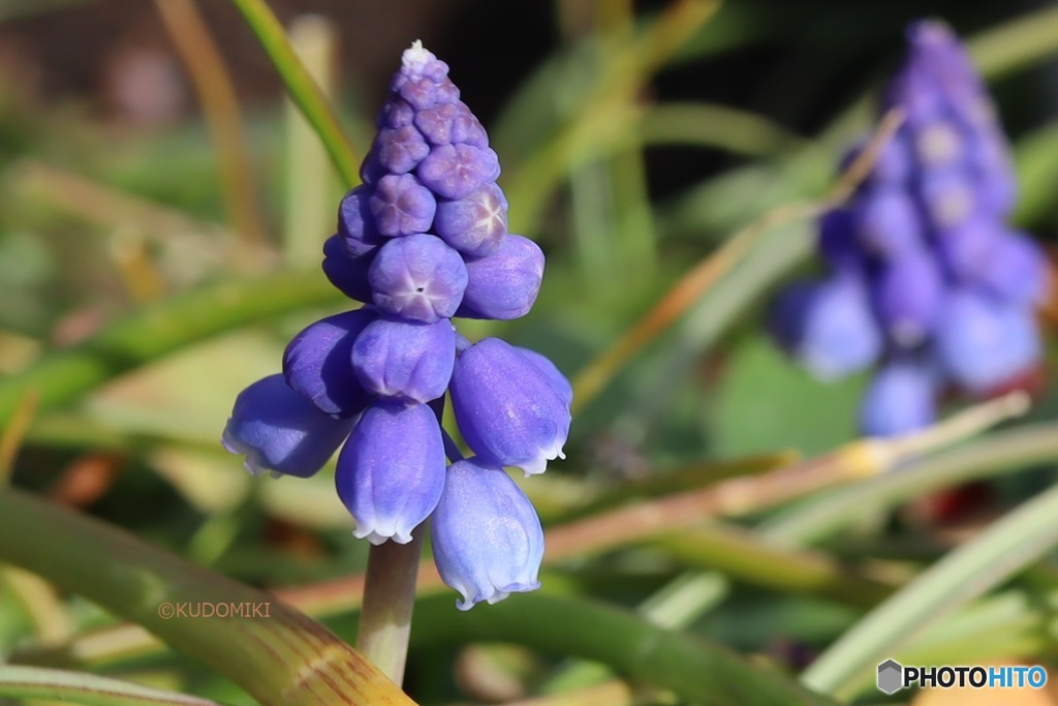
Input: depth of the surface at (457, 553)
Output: about 0.069 metres
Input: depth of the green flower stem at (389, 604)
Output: about 0.073 metres
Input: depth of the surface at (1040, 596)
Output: about 0.101 metres
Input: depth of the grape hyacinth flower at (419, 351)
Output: about 0.067 metres
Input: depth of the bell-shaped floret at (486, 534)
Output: about 0.069 metres
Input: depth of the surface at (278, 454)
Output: about 0.071 metres
